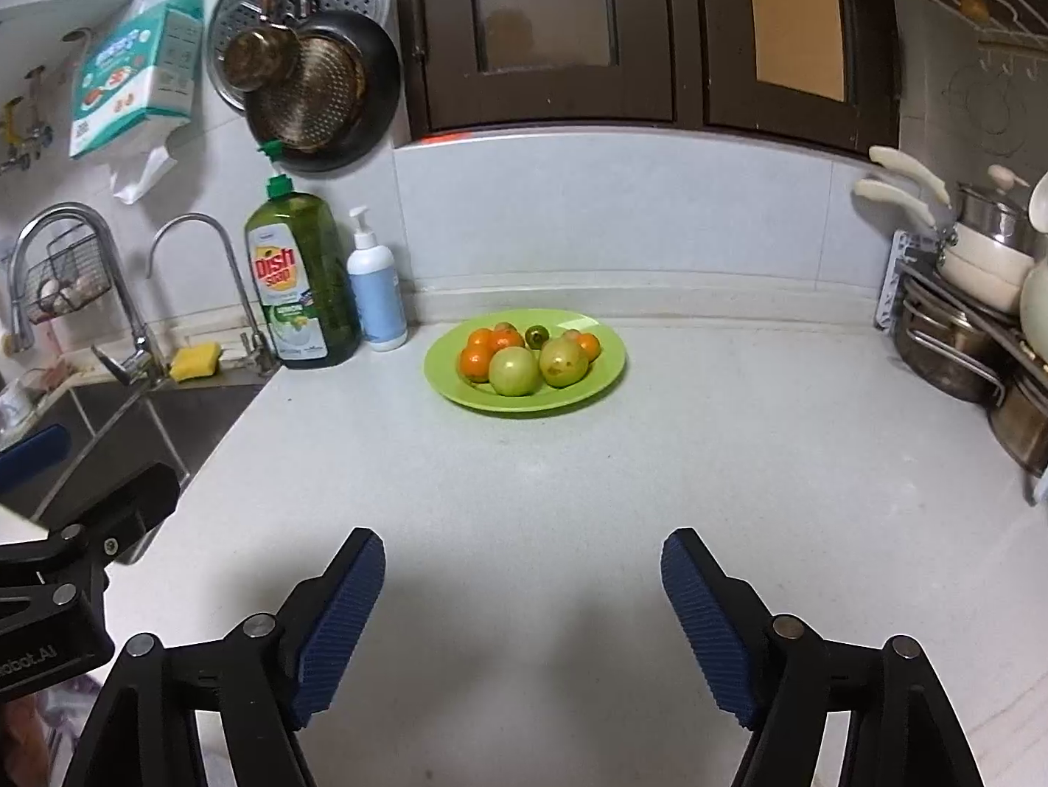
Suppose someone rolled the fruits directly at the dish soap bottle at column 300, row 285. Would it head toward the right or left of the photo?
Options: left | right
left
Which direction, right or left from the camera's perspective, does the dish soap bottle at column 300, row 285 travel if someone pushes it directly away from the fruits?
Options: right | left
left
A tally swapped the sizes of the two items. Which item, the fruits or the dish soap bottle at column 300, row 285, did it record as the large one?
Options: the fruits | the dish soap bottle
the fruits
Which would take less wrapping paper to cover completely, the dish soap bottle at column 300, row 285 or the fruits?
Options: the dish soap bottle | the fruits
the fruits
